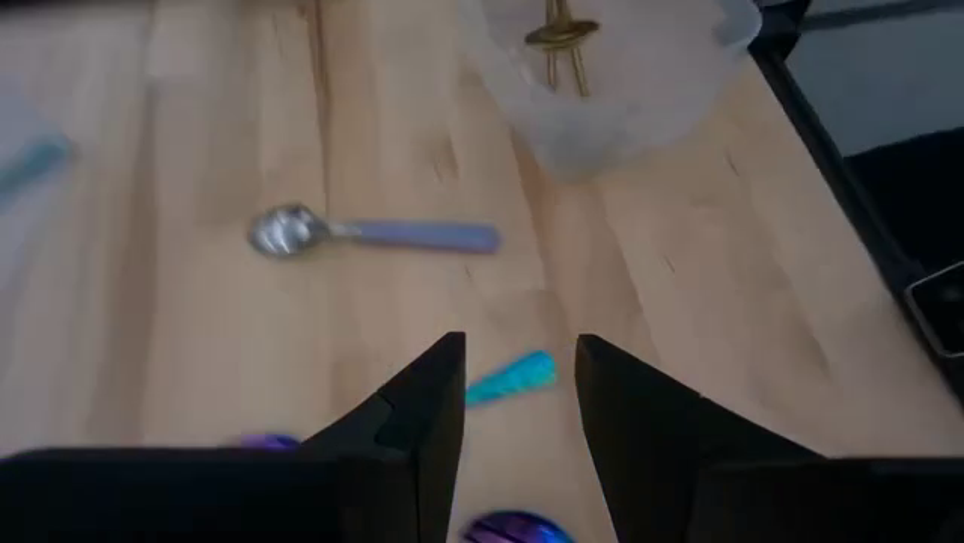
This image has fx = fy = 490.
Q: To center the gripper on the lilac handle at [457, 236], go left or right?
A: Left.
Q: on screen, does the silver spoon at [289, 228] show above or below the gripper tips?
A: Above.
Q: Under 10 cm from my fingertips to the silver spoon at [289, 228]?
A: No.
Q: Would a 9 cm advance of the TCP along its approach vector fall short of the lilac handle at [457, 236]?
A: Yes.
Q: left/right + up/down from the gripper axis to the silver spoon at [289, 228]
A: 14.0 cm to the left and 2.5 cm down.
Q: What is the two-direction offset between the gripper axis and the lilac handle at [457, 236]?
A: 2.9 cm to the left and 2.7 cm down.
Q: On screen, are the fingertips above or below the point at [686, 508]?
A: Above.
